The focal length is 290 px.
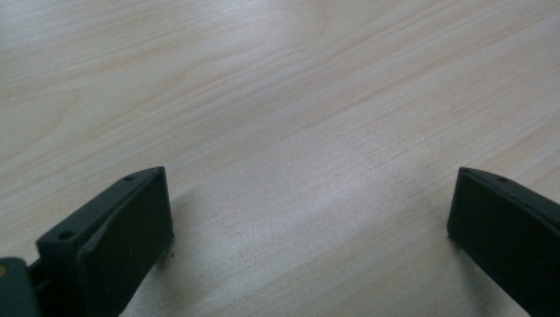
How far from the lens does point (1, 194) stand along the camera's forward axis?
0.351 feet

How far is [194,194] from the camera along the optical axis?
10.7cm

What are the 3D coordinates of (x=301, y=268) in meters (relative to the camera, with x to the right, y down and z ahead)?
(0.007, 0.037, 0.096)

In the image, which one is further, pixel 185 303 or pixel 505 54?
pixel 505 54

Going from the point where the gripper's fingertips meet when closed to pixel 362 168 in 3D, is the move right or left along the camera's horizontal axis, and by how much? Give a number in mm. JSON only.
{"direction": "right", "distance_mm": 23}

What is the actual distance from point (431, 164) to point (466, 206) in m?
0.03

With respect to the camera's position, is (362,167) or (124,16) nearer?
(362,167)

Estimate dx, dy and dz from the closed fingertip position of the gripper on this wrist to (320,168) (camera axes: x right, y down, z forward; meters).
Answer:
(0.006, -0.004, -0.002)

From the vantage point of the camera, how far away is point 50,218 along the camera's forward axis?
103mm

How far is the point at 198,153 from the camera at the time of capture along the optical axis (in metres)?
0.12

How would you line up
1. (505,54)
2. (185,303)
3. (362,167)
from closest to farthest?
(185,303)
(362,167)
(505,54)

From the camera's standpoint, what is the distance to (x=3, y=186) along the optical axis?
10.8cm

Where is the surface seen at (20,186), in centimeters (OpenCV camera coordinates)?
(-9.9, 1.1, 10.8)

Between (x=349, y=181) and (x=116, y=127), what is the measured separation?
0.322 ft

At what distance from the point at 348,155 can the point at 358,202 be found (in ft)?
0.06

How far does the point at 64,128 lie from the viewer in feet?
0.39

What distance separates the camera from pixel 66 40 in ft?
0.47

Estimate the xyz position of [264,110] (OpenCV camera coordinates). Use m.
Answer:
(-0.007, -0.021, 0.124)

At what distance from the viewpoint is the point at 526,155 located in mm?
114

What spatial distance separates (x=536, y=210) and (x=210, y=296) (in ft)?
0.30

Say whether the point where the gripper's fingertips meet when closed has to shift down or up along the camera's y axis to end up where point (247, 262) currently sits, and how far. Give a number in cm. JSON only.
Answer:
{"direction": "down", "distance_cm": 2.8}

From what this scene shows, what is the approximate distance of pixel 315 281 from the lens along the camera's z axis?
95 millimetres

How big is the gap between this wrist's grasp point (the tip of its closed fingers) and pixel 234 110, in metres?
0.04

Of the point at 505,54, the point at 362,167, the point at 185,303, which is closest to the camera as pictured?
the point at 185,303

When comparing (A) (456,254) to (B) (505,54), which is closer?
(A) (456,254)

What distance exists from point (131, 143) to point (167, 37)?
6.1cm

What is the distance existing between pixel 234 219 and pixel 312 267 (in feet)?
0.10
